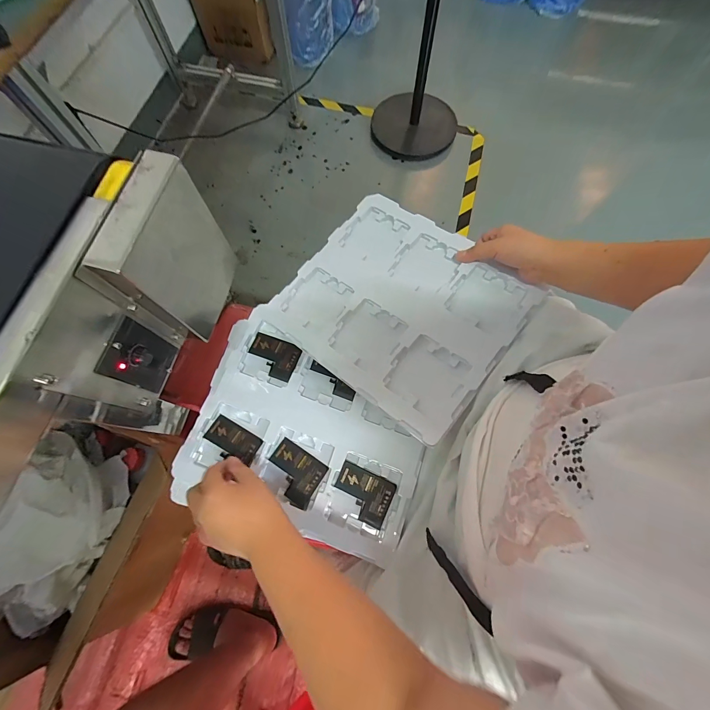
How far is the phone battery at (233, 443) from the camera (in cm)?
46.7
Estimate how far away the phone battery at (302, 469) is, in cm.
45.4
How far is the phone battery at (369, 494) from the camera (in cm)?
44.4
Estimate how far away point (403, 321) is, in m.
0.469
